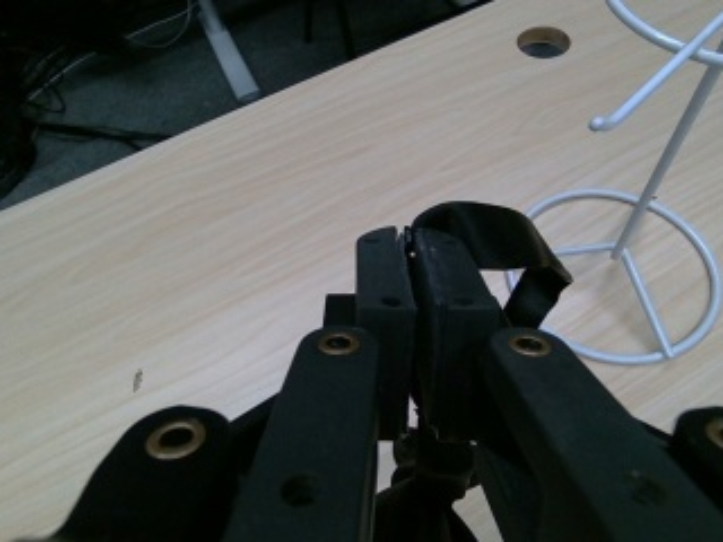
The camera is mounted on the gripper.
How far into the scene is the spot at 511,195, counting from the camera? Tell me briefly.
=> Looks like 376 mm.
Between the spot at 620,48 and the spot at 638,378, which is at greater depth? Tell me briefly.
=> The spot at 620,48 is further away.
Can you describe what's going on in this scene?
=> A black gripper reaches over a light wood-grain tabletop, with its jaws closed on a dark strip of material. A white wire stand with a round base is on the right, and a dark floor with some cables shows past the table's edge.
is the black strap @ 502,245 nearer to camera compared to the spot at 577,179
=> Yep.
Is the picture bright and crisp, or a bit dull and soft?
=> It's a bit dull and soft, with the floor area in the upper left quite dark.
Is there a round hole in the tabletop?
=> Yes, there's one near the top of the photo, toward the right.
